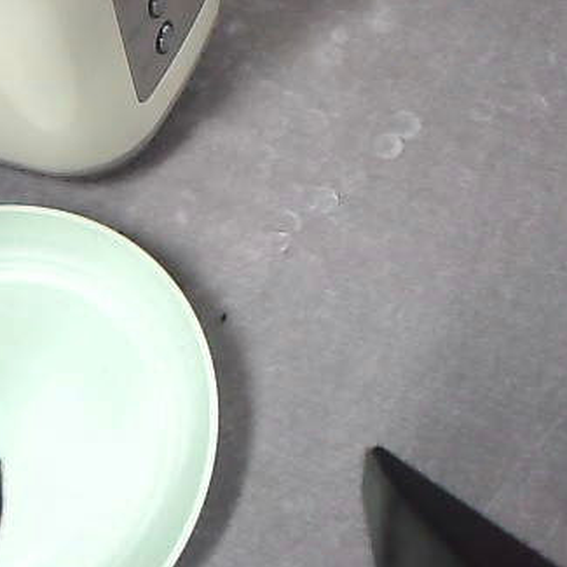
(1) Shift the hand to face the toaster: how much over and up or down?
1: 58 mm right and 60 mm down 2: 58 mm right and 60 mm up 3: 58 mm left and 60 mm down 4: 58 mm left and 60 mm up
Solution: 4
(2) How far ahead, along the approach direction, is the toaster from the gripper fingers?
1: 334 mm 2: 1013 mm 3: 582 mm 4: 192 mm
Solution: 4
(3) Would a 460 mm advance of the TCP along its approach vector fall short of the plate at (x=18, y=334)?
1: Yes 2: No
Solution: 2
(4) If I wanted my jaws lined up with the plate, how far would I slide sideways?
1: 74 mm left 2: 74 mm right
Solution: 1
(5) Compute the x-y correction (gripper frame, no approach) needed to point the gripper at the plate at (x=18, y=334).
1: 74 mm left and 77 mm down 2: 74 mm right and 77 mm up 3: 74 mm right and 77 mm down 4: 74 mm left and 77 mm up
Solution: 1
